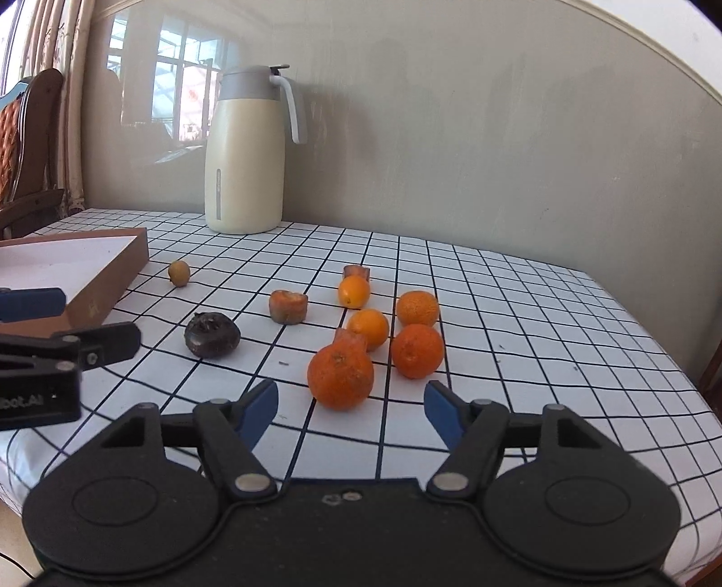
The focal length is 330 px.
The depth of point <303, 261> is 43.9 centimeters.
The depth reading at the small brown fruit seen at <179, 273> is 33.1 centimeters.
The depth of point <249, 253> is 44.5 centimeters.
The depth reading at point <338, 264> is 43.8 centimeters.
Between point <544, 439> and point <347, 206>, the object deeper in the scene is point <347, 206>.
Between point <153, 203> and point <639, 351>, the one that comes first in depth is point <639, 351>.
